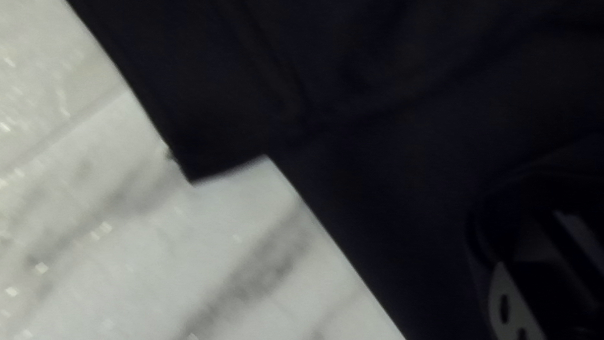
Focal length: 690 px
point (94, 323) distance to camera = 0.211 m
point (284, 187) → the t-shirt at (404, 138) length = 0.038 m
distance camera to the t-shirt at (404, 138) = 0.202 m
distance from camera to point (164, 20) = 0.180 m
